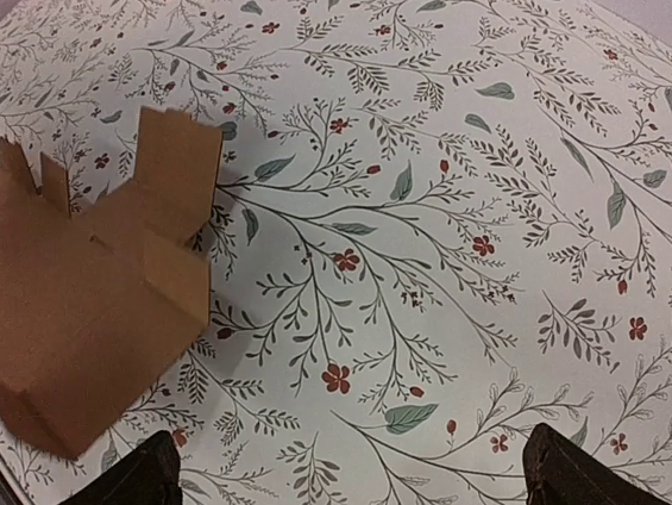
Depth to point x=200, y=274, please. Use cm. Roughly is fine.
20 cm
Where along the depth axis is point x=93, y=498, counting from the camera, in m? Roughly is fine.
0.06 m
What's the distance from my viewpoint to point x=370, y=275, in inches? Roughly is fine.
10 in
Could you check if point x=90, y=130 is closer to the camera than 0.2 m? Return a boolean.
false
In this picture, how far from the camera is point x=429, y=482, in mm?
214 mm
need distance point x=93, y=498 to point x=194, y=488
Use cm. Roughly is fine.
21 cm
